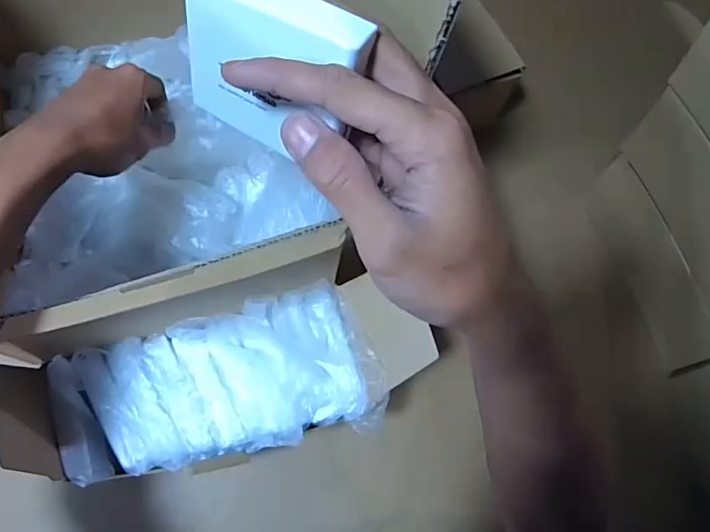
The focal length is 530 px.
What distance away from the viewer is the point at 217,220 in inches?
16.46

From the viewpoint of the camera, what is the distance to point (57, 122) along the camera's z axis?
251 mm

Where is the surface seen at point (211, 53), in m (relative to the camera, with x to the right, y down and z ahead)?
(-0.062, -0.098, 0.223)

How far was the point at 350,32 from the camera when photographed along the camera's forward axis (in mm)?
195

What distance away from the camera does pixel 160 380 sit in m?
0.33

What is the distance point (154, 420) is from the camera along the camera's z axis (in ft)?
1.06

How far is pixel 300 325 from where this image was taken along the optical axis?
1.167 ft

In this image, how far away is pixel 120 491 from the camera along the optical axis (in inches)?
15.43

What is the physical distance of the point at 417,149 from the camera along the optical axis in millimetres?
192

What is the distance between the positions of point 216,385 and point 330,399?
3.02 inches

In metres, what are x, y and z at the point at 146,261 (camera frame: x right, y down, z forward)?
(-0.178, -0.002, 0.427)

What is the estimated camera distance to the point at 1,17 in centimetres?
35.7

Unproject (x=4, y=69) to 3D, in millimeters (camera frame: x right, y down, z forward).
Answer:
(-335, -196, 409)
